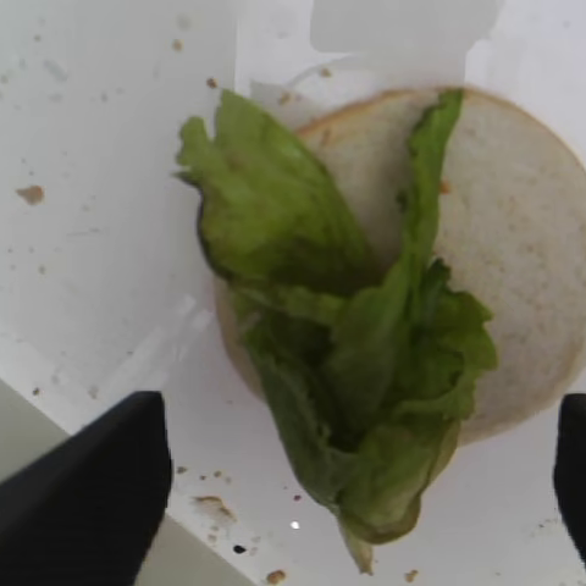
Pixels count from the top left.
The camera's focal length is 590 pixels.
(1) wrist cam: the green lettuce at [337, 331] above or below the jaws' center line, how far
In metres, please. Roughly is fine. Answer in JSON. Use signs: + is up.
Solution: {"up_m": 0.02}
